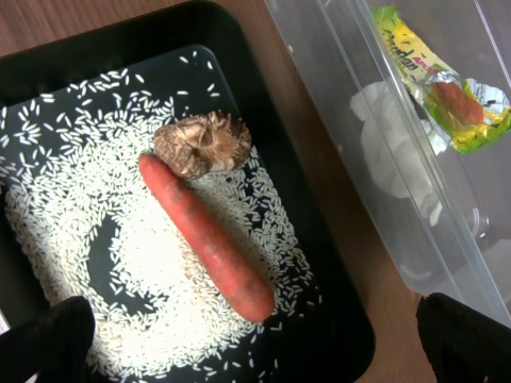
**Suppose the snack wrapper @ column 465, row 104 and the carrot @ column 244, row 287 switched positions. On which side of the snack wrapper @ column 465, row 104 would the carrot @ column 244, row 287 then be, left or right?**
right

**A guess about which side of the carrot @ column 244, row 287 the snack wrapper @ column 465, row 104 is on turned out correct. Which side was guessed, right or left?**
right

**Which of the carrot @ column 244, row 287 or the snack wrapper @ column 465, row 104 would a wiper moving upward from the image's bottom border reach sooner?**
the carrot

